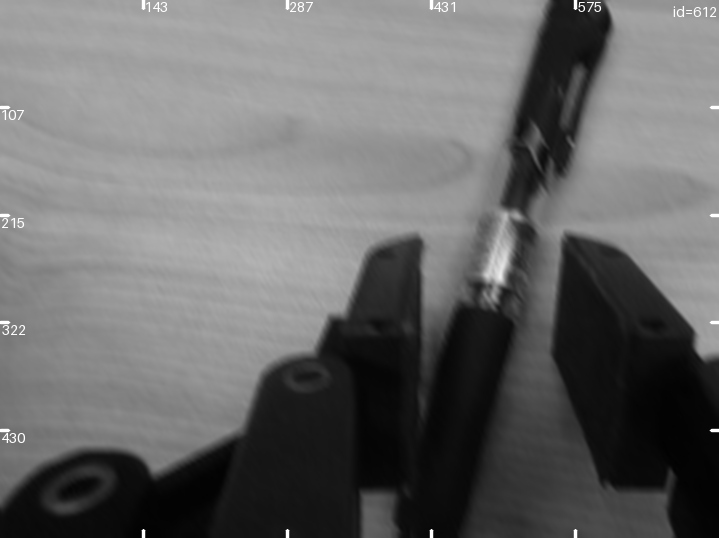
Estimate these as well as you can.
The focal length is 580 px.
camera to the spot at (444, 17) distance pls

That's 5.7 inches.

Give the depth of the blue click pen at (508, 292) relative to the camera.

Roughly 4.1 inches.

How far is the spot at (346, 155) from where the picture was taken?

It's roughly 5.2 inches from the lens.

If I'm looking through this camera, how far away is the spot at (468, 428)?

Roughly 3.8 inches from the viewpoint.

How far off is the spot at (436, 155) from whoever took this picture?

I'd say 5.1 inches.

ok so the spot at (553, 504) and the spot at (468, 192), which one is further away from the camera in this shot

It's the spot at (468, 192).

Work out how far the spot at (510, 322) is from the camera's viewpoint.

4.0 inches from the camera.

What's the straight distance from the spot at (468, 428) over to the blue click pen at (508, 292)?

1.0 inches

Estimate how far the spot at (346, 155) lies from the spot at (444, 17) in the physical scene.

It's about 1.9 inches.

